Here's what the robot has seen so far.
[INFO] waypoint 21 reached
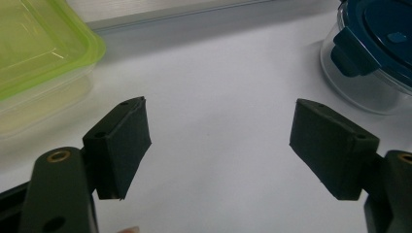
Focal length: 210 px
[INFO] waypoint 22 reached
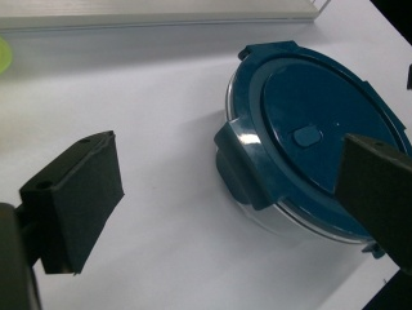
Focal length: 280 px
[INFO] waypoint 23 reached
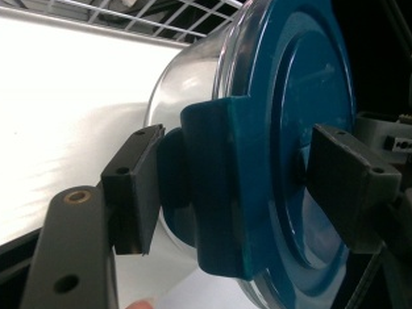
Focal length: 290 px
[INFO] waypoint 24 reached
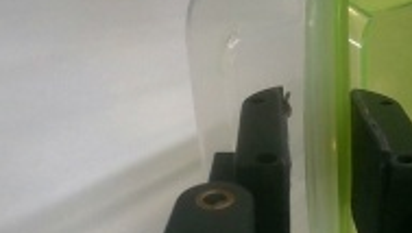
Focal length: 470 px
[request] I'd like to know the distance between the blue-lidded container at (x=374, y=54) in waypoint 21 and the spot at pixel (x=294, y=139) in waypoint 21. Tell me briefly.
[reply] ~0.144 meters
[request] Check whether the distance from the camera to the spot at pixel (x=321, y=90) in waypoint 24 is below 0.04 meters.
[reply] no
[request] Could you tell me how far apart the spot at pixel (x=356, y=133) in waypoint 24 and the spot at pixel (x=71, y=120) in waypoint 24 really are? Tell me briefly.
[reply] approx 0.137 meters
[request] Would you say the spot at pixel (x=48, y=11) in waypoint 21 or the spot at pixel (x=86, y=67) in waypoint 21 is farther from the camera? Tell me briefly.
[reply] I think the spot at pixel (x=48, y=11) in waypoint 21.
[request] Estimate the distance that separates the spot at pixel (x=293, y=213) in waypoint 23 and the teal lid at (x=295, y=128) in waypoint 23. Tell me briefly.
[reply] About 0.032 meters apart.
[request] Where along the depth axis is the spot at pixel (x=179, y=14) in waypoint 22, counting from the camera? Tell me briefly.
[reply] 0.274 meters, roughly.
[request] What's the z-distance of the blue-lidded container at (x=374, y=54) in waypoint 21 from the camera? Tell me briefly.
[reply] Maybe 0.186 meters.
